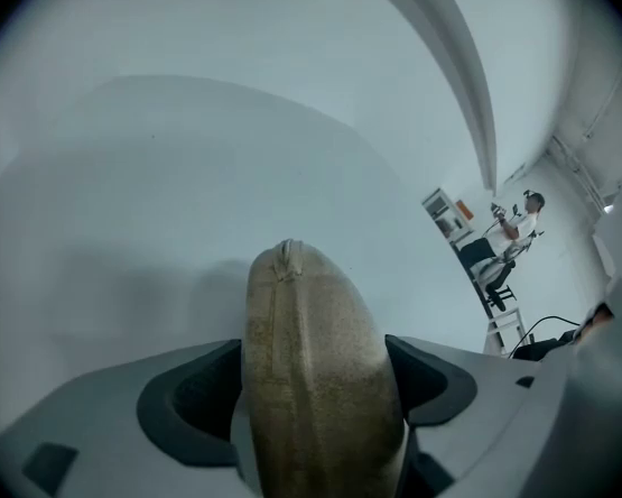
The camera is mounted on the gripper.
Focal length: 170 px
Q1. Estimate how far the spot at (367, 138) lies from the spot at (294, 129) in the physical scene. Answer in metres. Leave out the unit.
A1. 0.645

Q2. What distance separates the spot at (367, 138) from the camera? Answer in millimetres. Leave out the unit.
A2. 858

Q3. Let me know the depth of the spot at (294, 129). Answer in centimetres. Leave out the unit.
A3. 42.3

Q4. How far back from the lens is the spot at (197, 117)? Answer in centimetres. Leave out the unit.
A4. 27.4

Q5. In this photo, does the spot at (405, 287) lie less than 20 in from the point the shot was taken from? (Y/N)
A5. Y

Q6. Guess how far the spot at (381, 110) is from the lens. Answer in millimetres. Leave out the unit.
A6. 711

